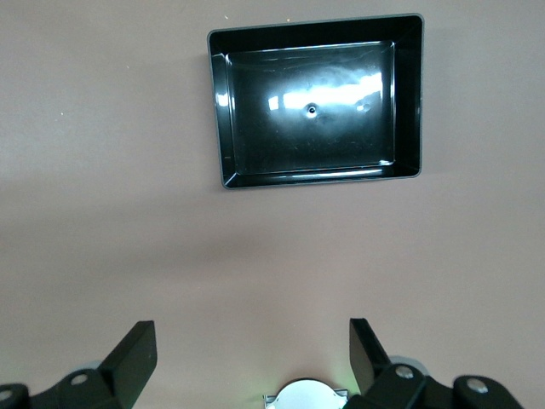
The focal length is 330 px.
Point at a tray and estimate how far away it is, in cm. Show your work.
Location: (318, 100)
Edges: (216, 108), (420, 94)
Apparent size = sqrt((420 - 216)^2 + (108 - 94)^2) = 204 px
Actual size: about 34.3 cm
Distance = focal length * actual size / apparent size = 330 * 34.3 / 204 = 55.5 cm
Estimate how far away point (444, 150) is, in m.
0.611
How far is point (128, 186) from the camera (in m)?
0.642
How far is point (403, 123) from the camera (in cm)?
58.2
